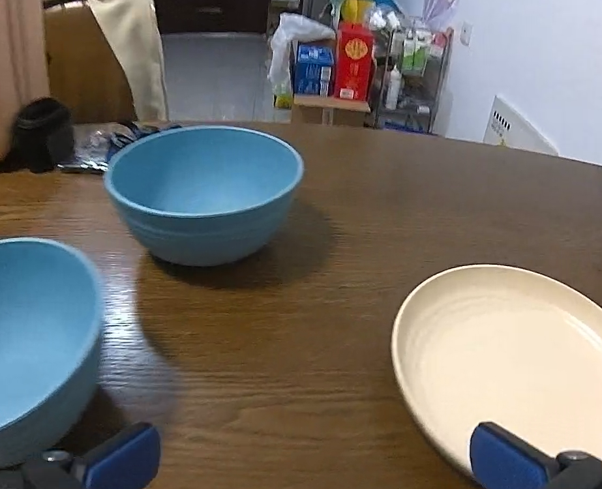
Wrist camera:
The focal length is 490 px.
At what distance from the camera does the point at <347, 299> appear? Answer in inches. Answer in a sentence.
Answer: The point at <347, 299> lies at roughly 14.4 in from the camera.
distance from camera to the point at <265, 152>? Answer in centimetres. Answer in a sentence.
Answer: The distance from the camera to the point at <265, 152> is 41.6 cm.
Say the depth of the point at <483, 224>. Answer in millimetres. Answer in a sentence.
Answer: In this image, the depth of the point at <483, 224> is roughly 475 mm.
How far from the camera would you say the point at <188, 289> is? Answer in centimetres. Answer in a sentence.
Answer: In this image, the depth of the point at <188, 289> is roughly 36.3 cm.
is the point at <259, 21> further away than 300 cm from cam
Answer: Yes
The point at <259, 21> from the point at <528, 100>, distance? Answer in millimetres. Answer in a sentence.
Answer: The actual distance between the point at <259, 21> and the point at <528, 100> is close to 3897 mm.
